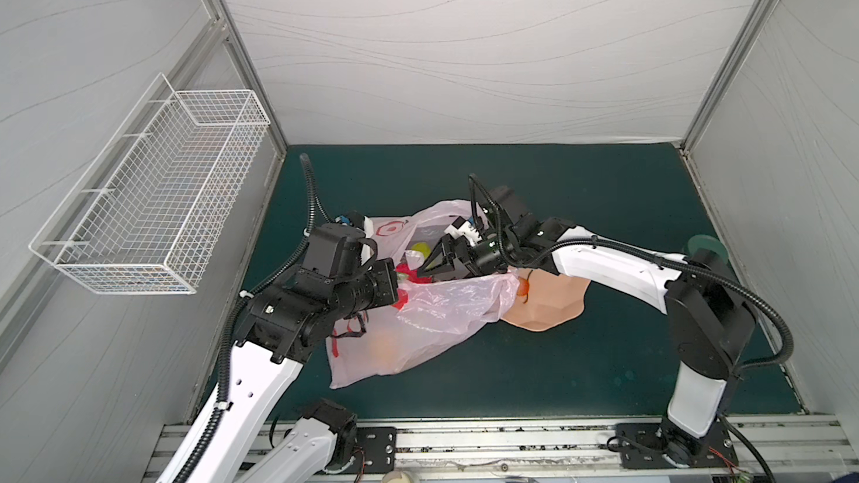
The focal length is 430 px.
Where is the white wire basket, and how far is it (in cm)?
(176, 170), 75.4 cm
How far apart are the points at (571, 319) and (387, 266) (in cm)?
41.8
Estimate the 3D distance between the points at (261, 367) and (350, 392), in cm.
44.0
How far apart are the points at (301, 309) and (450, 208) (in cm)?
41.2
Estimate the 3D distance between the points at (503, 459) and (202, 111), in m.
0.84
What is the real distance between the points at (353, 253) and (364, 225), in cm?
13.3
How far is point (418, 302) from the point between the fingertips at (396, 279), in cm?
5.7
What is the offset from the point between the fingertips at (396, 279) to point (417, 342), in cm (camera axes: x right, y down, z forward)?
3.9, 9.8, -2.6
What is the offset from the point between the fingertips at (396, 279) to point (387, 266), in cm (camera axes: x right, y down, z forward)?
0.4, -4.3, -10.4
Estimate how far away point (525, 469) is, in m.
0.73
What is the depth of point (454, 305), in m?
0.71
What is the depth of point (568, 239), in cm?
63.3
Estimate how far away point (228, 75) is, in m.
1.02
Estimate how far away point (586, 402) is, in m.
0.81
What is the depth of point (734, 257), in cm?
107.2
